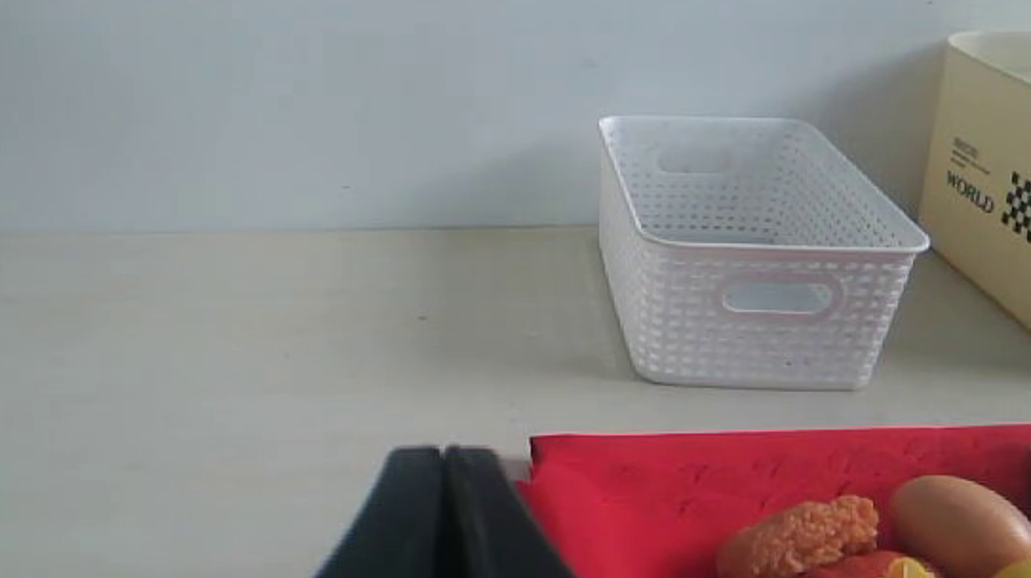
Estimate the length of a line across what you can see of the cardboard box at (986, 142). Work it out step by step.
True span ≈ 18.9 cm
Endpoints: (986, 33), (986, 291)
Apparent span = 291 - 33 = 258 px
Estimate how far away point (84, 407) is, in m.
0.50
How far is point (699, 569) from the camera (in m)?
0.39
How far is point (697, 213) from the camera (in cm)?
68.6
